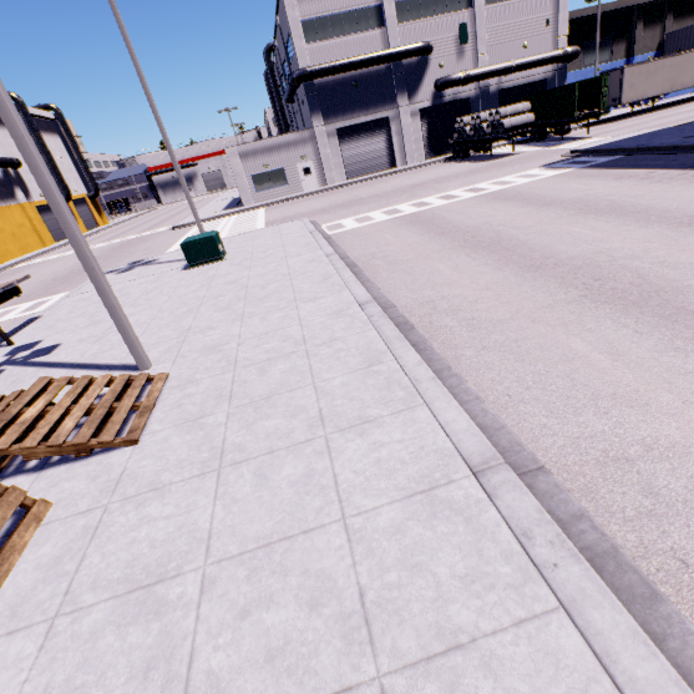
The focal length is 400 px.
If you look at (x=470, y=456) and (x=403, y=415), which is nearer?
(x=470, y=456)

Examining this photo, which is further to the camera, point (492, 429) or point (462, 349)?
point (462, 349)

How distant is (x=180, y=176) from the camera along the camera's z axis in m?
15.9

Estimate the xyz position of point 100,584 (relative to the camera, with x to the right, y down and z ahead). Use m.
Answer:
(-2.15, 2.09, 3.57)

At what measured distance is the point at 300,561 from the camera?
10.7 feet

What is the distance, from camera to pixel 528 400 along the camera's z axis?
187 inches

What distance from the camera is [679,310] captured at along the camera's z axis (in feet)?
18.7

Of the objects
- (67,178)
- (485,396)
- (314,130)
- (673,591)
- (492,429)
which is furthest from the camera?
(67,178)

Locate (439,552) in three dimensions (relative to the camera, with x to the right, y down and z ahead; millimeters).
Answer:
(721, 1596, 3037)

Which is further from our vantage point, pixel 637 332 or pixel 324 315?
pixel 324 315

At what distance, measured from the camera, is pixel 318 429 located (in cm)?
480

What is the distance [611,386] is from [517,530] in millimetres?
2599

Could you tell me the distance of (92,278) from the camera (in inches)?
273

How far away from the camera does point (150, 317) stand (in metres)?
11.1

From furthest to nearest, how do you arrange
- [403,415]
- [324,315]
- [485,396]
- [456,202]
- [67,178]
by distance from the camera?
[67,178] → [456,202] → [324,315] → [485,396] → [403,415]

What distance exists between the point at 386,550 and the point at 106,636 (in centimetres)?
225

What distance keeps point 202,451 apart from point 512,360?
14.2 feet

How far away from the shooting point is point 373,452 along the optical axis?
4205 mm

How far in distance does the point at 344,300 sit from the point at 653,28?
213 ft

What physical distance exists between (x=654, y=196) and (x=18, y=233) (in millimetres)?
56025

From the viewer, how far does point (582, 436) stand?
13.3 ft

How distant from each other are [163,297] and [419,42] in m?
34.3

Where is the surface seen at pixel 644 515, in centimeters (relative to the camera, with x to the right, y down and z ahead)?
(245, 139, 315)
